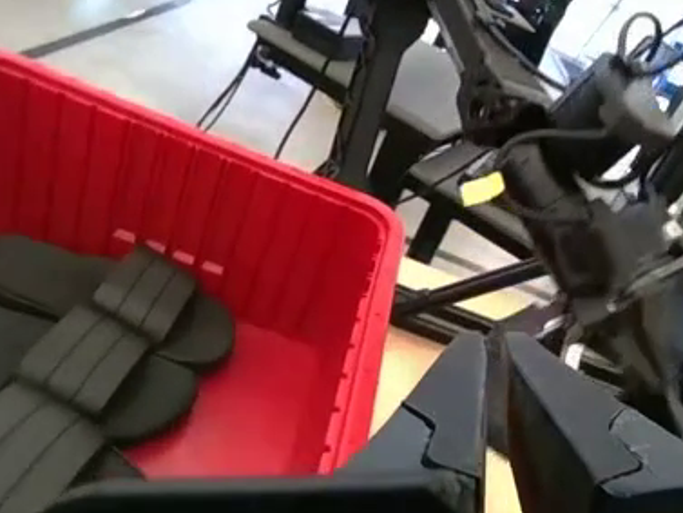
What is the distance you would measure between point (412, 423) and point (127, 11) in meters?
4.242

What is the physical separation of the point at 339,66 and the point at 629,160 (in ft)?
2.780

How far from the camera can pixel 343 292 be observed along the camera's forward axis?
63.2 centimetres

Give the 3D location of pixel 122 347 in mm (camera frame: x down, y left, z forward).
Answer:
(81, 193, 568)

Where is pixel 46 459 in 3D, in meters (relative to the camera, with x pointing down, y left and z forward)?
(0.139, 0.199, 0.442)

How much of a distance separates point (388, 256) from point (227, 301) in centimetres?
23.0

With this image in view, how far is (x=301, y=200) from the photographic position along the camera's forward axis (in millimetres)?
611

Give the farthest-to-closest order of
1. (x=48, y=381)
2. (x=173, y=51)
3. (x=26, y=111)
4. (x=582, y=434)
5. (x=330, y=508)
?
(x=173, y=51)
(x=26, y=111)
(x=48, y=381)
(x=582, y=434)
(x=330, y=508)

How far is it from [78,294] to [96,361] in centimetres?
10.6

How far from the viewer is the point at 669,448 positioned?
0.193 ft

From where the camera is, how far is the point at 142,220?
654 mm

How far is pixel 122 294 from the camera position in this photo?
607 mm

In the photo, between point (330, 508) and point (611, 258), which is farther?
point (611, 258)

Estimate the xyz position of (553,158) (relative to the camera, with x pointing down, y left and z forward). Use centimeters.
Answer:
(-7.4, -16.0, 42.3)

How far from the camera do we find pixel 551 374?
3.22 inches

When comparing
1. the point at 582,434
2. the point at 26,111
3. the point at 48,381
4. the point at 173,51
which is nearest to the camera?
the point at 582,434

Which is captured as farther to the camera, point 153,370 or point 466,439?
point 153,370

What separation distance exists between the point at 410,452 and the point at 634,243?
38.7cm

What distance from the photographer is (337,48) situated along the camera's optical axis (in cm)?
116.9

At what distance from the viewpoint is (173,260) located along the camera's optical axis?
668 millimetres

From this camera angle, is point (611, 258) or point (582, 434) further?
point (611, 258)

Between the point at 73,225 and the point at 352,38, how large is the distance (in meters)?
0.713

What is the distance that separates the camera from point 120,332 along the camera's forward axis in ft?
1.889
